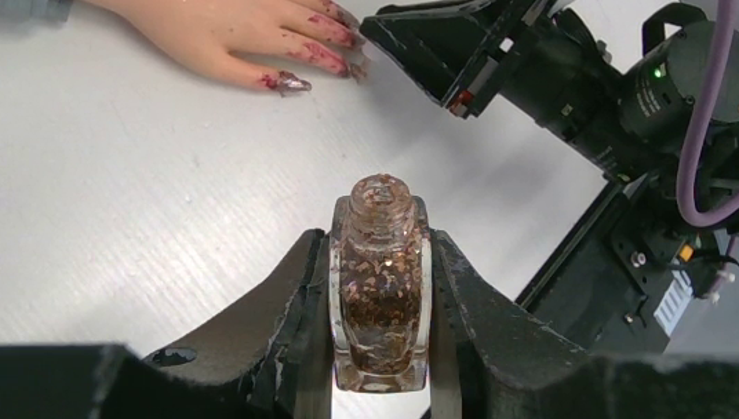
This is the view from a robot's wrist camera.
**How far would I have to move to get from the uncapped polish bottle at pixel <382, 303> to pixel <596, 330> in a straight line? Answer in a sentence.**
The estimated distance from pixel <596, 330> to the uncapped polish bottle at pixel <382, 303> is 44.3 cm.

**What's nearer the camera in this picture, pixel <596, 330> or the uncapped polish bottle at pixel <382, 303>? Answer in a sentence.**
Of the uncapped polish bottle at pixel <382, 303> and pixel <596, 330>, the one nearer the lens is the uncapped polish bottle at pixel <382, 303>.

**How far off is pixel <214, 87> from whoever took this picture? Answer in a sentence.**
Measured from the camera, pixel <214, 87> is 39.3 cm away.

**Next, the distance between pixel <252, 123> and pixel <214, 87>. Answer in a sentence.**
Taking depth into account, pixel <252, 123> and pixel <214, 87> are 3.4 cm apart.

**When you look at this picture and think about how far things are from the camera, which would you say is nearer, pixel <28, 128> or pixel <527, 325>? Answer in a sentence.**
Of pixel <28, 128> and pixel <527, 325>, the lower depth value goes to pixel <527, 325>.

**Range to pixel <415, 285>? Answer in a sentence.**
The scene depth at pixel <415, 285> is 11.9 cm.

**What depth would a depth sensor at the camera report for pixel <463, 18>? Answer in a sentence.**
The distance between the lens and pixel <463, 18> is 36.4 cm.

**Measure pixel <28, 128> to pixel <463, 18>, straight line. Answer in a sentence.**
The straight-line distance between pixel <28, 128> and pixel <463, 18> is 26.2 cm.

